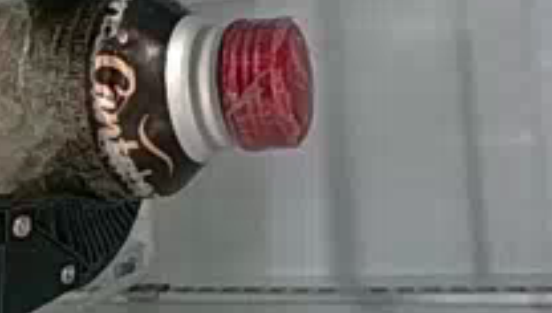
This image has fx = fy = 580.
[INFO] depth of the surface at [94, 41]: 5.4 in
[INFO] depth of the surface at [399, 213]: 13.7 in
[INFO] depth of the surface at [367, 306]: 12.2 in
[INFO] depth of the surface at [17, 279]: 5.0 in
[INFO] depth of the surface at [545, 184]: 12.6 in
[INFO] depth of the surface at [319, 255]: 14.4 in
